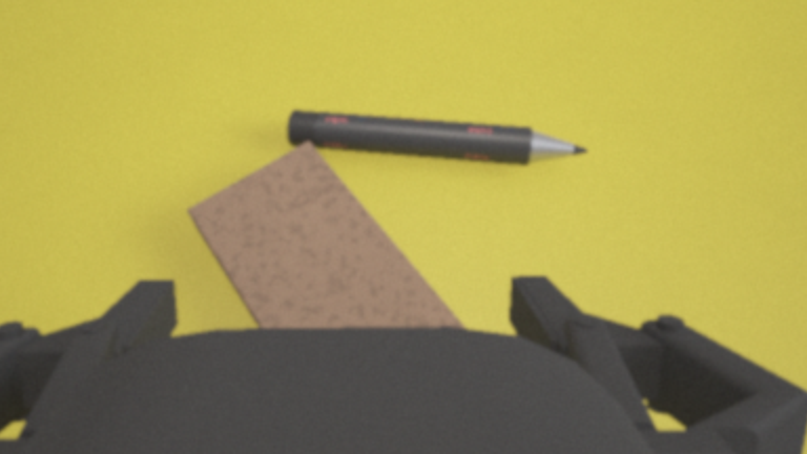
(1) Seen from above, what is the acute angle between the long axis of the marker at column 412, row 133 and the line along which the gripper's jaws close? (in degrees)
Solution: 10
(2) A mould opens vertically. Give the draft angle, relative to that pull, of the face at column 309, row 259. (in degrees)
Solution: 90
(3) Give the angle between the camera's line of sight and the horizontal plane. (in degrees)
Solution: 59
